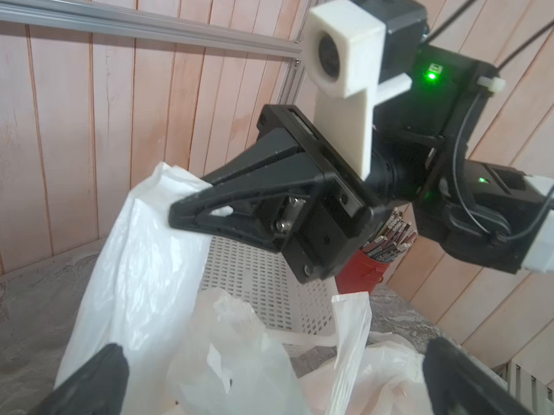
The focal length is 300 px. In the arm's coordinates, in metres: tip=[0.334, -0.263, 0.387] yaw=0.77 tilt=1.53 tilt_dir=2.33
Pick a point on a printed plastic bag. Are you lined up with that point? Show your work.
Printed plastic bag: pixel (145, 282)
Going straight down, the gripper lands: below the picture
Gap right in the picture ≈ -0.054 m
Gap up in the picture ≈ 0.043 m
Picture right, in the arm's axes = (cos(yaw), sin(yaw)) = (cos(0.77), sin(0.77)) = (0.718, 0.696)
Picture up, in the arm's axes = (-sin(yaw), cos(yaw)) = (-0.696, 0.718)
Move = gap right × picture right + gap up × picture up = -0.054 × (0.718, 0.696) + 0.043 × (-0.696, 0.718) = (-0.069, -0.007) m
Target = tip + move = (0.334, -0.263) + (-0.069, -0.007) = (0.265, -0.270) m
Length of the move = √((-0.069)² + (-0.007)²) = 0.069 m
Lined up (within 0.02 m)? 0.069 ≥ 0.02, so no
